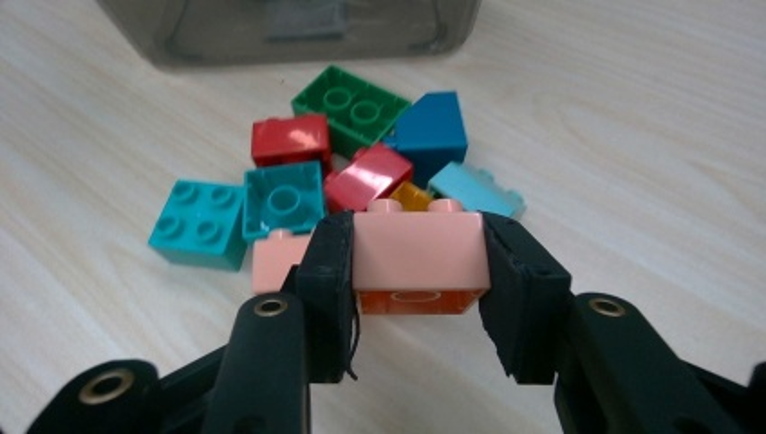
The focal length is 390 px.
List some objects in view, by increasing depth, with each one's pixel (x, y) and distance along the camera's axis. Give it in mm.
light blue toy brick: [476, 190], 145 mm
red toy brick: [374, 172], 153 mm
light blue toy brick: [199, 223], 154 mm
yellow toy brick: [412, 198], 160 mm
light blue toy brick: [430, 134], 162 mm
red toy brick: [304, 138], 162 mm
light blue toy brick: [289, 198], 163 mm
teal toy brick: [360, 113], 185 mm

